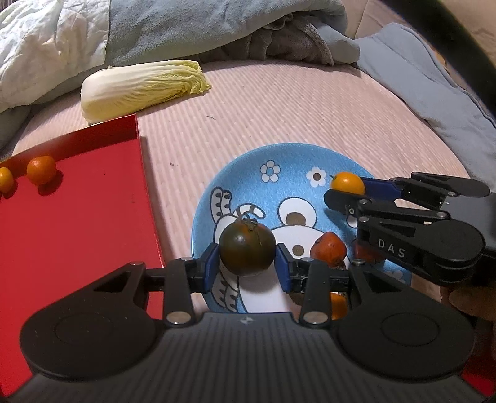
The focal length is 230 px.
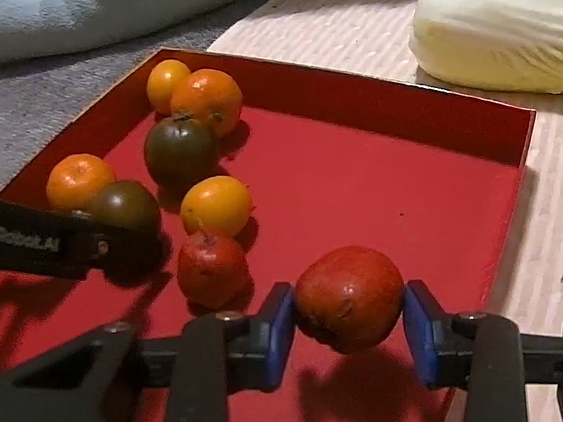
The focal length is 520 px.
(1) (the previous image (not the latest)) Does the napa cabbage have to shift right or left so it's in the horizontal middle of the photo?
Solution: Right
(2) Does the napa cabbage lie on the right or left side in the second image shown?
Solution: Right
